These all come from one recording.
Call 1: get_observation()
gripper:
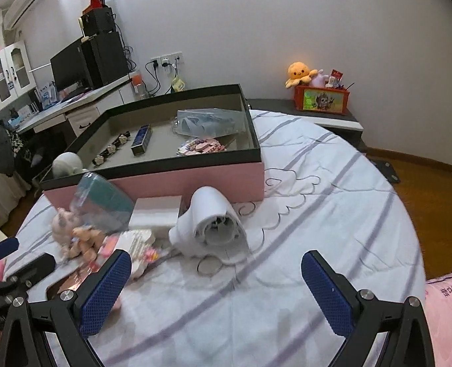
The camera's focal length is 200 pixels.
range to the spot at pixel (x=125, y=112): 0.361 m
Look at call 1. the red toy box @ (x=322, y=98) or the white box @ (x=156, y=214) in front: The white box
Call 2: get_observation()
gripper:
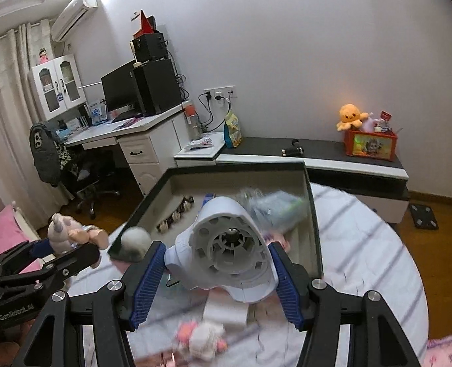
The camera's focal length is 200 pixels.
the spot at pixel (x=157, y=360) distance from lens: 0.146 m
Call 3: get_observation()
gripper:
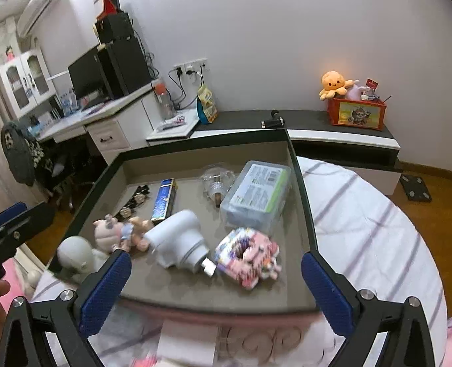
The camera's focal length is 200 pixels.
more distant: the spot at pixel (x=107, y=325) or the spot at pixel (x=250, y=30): The spot at pixel (x=250, y=30)
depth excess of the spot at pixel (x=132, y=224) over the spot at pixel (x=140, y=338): 0.073 m
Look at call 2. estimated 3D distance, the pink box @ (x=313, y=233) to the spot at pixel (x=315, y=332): 0.205 m
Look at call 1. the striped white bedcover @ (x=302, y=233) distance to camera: 0.167 m
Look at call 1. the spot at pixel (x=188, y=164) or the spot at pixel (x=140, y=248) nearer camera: The spot at pixel (x=140, y=248)
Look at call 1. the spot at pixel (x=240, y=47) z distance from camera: 1.091 m
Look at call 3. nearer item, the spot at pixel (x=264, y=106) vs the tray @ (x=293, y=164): The tray @ (x=293, y=164)
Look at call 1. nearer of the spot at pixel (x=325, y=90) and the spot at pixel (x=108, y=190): The spot at pixel (x=108, y=190)
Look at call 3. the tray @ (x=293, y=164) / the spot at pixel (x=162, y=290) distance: 0.200 m
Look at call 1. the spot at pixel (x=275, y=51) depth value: 1.069 m
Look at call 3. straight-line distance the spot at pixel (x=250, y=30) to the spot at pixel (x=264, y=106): 0.508 m
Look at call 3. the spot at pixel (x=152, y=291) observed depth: 0.180 m
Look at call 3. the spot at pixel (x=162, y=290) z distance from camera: 0.180 m
